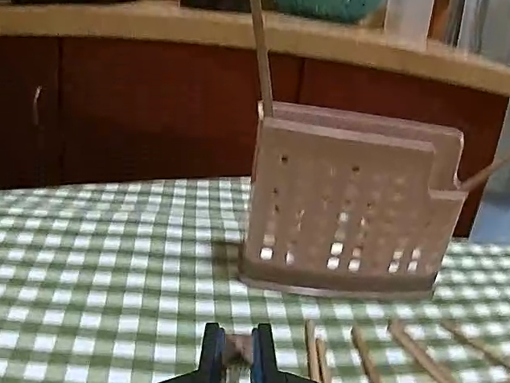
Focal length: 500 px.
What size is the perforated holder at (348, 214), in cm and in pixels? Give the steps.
Actual size ≈ 16.0 cm
Edges: (343, 296), (369, 115)
Apparent size = √((369 − 343)² + (296 − 115)²) = 183 px
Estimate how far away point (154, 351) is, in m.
0.34
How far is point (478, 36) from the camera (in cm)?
146.1
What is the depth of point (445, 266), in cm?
49.2
